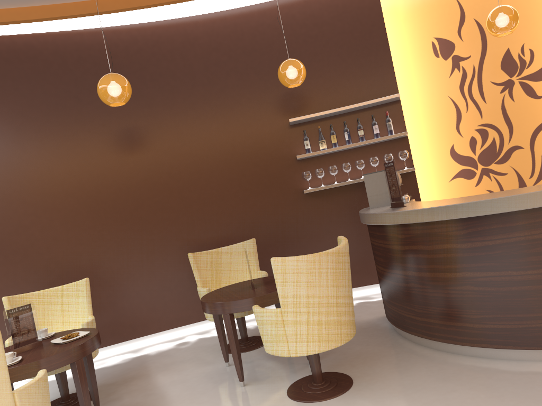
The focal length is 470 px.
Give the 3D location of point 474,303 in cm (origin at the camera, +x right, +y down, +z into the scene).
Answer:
(139, 69, 321)

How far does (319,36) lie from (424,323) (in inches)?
147

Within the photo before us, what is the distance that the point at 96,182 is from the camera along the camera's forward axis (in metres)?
5.49

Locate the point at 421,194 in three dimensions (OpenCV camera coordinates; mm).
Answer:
(2038, -118, 6352)

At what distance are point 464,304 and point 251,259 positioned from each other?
91.2 inches

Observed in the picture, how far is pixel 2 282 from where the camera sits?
201 inches

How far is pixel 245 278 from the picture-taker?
5002 millimetres

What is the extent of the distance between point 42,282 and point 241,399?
3.02m

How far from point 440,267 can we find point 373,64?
313 centimetres

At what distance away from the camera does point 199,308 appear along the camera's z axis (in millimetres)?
5707

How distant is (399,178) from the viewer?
447 cm

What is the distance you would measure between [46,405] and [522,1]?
6.32m

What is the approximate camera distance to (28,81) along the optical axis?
5.33 meters

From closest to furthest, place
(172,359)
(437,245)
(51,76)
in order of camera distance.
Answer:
(437,245), (172,359), (51,76)

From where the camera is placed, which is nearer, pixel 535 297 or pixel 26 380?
pixel 535 297

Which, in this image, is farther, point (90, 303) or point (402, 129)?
point (402, 129)

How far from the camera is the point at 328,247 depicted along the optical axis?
5828mm

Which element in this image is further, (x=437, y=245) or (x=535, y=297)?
(x=437, y=245)

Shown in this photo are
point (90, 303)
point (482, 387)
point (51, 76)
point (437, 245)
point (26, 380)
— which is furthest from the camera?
point (51, 76)

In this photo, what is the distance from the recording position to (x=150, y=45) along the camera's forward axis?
224 inches

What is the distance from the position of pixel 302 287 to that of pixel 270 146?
313cm

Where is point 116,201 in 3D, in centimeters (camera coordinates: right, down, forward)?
(-182, -2, 554)

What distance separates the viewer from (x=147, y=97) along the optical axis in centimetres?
567
